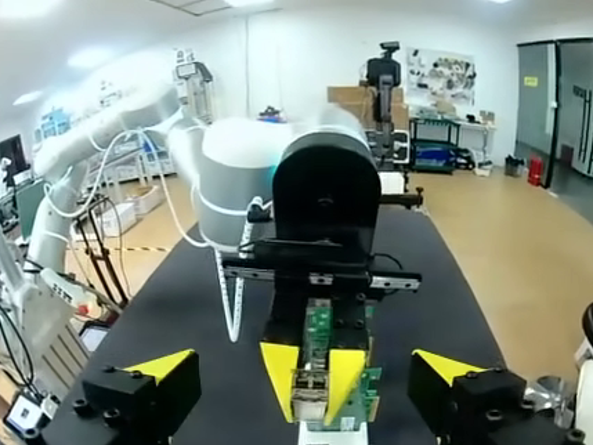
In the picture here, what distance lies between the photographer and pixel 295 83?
147.88 inches

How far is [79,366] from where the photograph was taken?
588 millimetres

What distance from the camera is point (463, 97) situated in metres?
3.539

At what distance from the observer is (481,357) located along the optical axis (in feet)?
1.080

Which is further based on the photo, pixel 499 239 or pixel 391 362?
pixel 499 239

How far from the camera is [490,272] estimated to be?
160.5 cm

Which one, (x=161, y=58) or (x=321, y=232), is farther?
(x=161, y=58)

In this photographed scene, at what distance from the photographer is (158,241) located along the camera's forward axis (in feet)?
8.244

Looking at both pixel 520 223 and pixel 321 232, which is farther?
pixel 520 223

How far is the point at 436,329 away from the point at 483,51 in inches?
185.85

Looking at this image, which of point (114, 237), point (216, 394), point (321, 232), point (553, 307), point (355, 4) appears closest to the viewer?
point (321, 232)

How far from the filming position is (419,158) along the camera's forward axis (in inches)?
139.30

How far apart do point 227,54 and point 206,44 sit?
39.4 centimetres

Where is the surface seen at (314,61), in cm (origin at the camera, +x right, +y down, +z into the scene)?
(21.2, -223.8, 359.2)

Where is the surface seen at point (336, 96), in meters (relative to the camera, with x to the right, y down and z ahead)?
(0.483, -1.622, 3.449)

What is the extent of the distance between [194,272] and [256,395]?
13.78 inches

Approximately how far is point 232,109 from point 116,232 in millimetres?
2370

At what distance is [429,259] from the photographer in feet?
1.896

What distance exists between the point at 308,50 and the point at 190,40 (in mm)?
1817

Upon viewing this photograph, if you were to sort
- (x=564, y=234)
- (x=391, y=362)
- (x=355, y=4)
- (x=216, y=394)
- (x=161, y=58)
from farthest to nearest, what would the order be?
(x=161, y=58) → (x=355, y=4) → (x=564, y=234) → (x=391, y=362) → (x=216, y=394)

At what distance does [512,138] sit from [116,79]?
260.10 inches

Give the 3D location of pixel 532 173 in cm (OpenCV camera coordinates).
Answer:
(334.2, -81.9, 313.1)

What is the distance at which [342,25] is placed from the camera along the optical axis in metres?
3.355
